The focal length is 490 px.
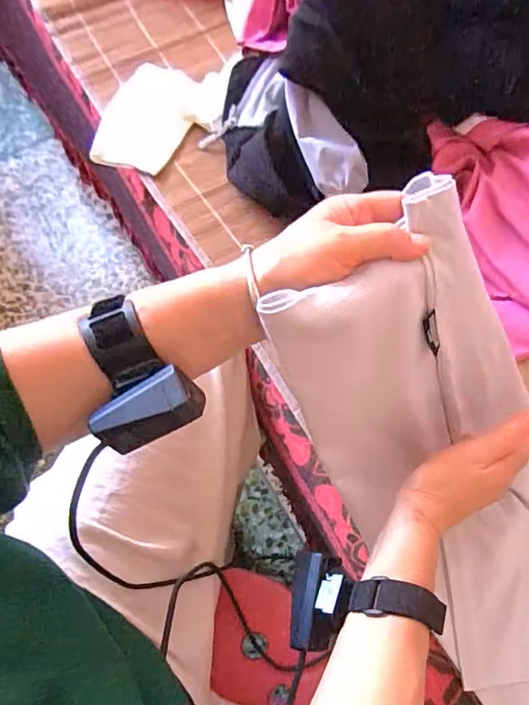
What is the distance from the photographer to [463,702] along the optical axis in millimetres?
341

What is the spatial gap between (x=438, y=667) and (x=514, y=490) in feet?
0.58

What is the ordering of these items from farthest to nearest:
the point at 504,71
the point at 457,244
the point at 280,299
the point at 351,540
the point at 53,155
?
1. the point at 53,155
2. the point at 504,71
3. the point at 351,540
4. the point at 457,244
5. the point at 280,299

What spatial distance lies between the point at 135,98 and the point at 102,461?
47.2 centimetres

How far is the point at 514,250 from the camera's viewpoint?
0.52 metres

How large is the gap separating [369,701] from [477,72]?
607mm

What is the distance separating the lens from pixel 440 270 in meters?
0.34

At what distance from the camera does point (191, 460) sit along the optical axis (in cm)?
50.4

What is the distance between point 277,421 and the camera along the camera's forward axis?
53.3 centimetres

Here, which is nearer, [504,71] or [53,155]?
[504,71]

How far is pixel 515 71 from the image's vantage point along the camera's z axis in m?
0.57

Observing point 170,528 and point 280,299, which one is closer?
point 280,299

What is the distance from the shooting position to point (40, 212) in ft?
4.14

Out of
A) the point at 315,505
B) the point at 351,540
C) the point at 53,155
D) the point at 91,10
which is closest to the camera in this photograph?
the point at 351,540

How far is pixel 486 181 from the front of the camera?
0.54m

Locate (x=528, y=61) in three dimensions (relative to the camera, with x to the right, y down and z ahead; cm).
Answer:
(28.1, -28.5, 56.2)

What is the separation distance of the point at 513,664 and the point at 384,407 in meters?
0.25

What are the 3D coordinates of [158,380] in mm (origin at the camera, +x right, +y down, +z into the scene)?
(-63, 25, 331)

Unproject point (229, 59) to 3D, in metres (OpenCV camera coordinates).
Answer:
(-0.026, -0.333, 0.739)

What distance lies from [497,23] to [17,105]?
118.1 cm

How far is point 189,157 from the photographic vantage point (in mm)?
671

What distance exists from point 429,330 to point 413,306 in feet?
0.09

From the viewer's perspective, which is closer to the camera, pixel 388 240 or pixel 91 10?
pixel 388 240
